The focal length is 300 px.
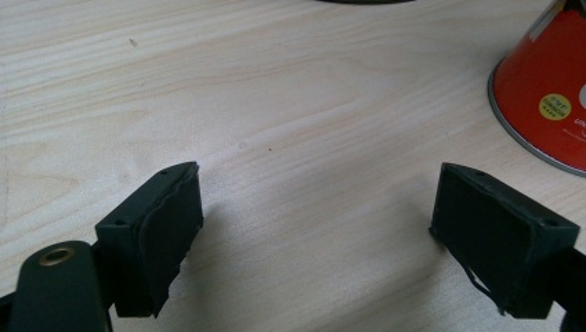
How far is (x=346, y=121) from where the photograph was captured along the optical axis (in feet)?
0.401

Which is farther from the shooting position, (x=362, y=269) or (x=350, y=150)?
(x=350, y=150)

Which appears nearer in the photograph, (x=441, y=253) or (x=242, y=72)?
(x=441, y=253)

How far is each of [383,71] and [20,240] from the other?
15.2 centimetres

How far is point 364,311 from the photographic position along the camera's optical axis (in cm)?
8.7

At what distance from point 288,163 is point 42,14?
155 millimetres

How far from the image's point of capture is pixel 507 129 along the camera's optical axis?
11.9cm

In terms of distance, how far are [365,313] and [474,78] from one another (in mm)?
114

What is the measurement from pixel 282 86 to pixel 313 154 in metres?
0.037

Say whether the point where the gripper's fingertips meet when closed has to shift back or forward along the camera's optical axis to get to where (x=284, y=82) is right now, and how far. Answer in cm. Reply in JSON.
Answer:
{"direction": "forward", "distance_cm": 2.0}

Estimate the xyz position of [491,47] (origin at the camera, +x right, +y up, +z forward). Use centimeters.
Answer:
(9.8, 5.8, 14.6)

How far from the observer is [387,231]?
0.099 meters

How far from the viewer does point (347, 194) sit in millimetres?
106

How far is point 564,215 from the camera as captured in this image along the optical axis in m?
0.102

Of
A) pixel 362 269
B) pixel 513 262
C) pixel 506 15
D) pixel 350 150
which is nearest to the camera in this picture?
pixel 513 262

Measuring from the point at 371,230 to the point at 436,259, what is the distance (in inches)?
0.86

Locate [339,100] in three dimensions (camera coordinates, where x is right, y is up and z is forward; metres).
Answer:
(0.020, 0.028, 0.128)

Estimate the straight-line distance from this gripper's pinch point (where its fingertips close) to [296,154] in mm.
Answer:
14

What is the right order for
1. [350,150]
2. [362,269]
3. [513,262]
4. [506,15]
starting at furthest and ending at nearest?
[506,15] > [350,150] > [362,269] > [513,262]

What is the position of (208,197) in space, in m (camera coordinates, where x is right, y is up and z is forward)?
(-0.029, -0.011, 0.104)

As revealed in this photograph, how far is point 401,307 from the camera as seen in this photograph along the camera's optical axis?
0.088m

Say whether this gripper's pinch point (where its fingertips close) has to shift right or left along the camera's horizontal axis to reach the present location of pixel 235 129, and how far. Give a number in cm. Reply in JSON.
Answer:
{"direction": "left", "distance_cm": 3.3}

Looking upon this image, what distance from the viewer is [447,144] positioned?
0.384 feet

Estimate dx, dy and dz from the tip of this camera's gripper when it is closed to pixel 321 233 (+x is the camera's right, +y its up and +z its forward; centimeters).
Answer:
(-0.1, -1.6, -1.4)

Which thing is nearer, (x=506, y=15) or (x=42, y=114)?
(x=42, y=114)

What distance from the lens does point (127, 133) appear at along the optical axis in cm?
11.7

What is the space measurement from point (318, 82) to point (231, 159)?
53 mm
